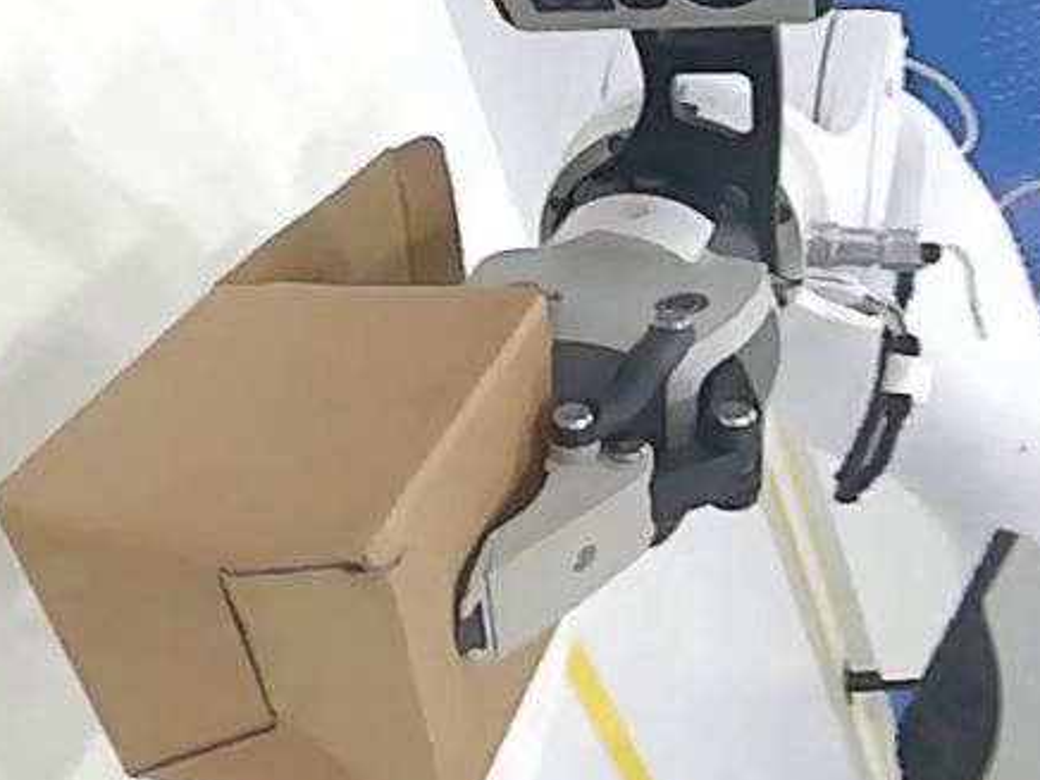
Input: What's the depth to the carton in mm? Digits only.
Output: 186
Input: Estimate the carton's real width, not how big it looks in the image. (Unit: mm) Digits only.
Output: 111
